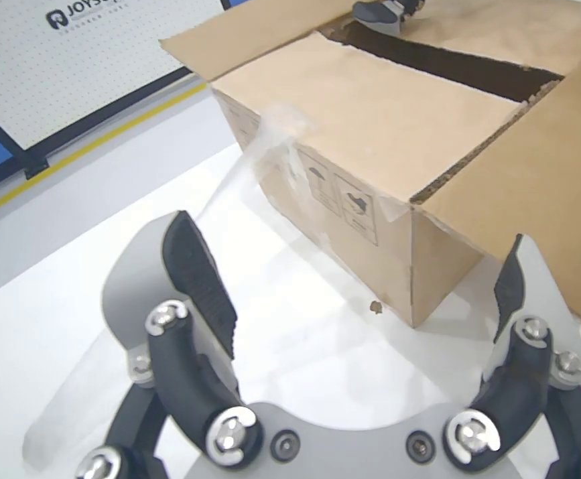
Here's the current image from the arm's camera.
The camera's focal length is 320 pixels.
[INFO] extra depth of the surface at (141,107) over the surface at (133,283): 2.2 m
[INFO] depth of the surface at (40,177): 2.0 m
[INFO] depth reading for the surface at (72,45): 1.9 m
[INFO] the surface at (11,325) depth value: 0.4 m
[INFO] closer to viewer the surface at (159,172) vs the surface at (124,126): The surface at (159,172)
